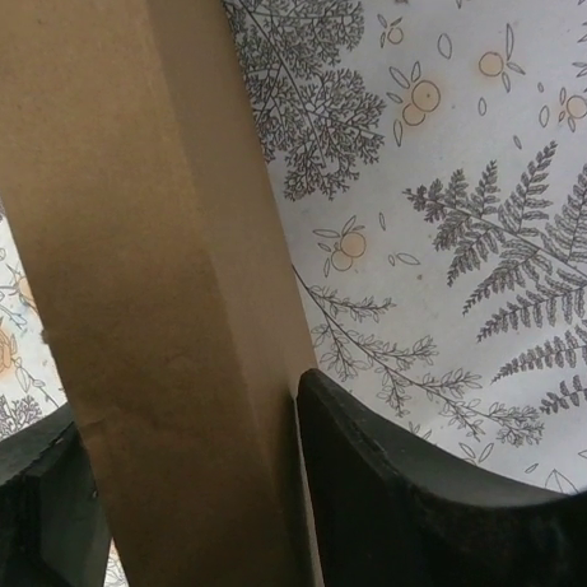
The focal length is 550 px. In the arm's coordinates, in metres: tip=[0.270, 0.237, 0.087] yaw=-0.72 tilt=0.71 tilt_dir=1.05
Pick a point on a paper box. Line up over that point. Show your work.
Paper box: at (105, 79)
Spot straight below the gripper: (213, 379)
Offset right in the image ≈ -0.007 m
Offset up in the image ≈ 0.066 m
Image right, in the arm's axes = (cos(yaw), sin(yaw)) = (cos(-0.72), sin(-0.72)) = (0.752, -0.659)
Image up, in the arm's axes = (-sin(yaw), cos(yaw)) = (0.659, 0.752)
Move = offset right * image right + offset up * image up = -0.007 * (0.752, -0.659) + 0.066 * (0.659, 0.752) = (0.038, 0.054) m
Goal = tip + move = (0.270, 0.237) + (0.038, 0.054) = (0.308, 0.291) m
Distance to move = sqrt(0.038^2 + 0.054^2) = 0.066 m
Lined up before moving (within 0.02 m)? 0.066 >= 0.02, so no
